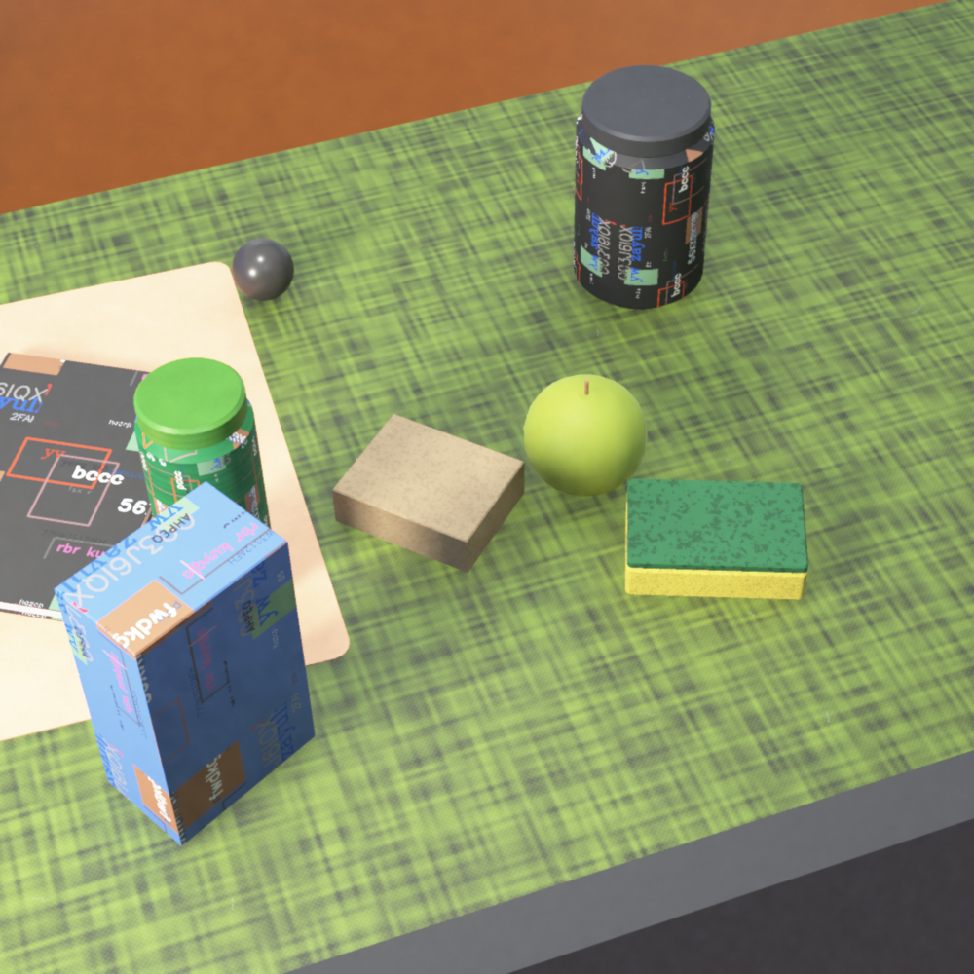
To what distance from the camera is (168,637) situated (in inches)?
33.33

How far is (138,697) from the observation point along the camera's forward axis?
86.4cm

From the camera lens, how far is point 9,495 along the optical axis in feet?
3.609

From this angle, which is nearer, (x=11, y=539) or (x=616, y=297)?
(x=11, y=539)

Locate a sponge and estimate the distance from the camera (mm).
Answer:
(715, 539), 1042 mm

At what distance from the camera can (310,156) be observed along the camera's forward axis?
1335 mm

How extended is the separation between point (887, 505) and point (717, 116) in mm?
386

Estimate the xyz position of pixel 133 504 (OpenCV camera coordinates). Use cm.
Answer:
(-20.3, 1.0, 109.4)

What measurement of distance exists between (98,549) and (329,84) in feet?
5.857

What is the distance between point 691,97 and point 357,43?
1751 mm

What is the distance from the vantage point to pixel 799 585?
1039 mm

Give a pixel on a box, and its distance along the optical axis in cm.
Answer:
(430, 492), 107.3 cm

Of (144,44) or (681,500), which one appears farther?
(144,44)

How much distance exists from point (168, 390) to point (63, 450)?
19.2 centimetres

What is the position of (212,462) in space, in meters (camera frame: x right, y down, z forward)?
(-0.137, -0.012, 0.952)

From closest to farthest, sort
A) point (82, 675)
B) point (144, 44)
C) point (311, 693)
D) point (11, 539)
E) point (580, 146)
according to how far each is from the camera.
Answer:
point (82, 675)
point (311, 693)
point (11, 539)
point (580, 146)
point (144, 44)

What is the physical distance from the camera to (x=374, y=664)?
1023 mm

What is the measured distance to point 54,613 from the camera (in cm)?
104.6

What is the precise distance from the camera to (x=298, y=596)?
3.466ft
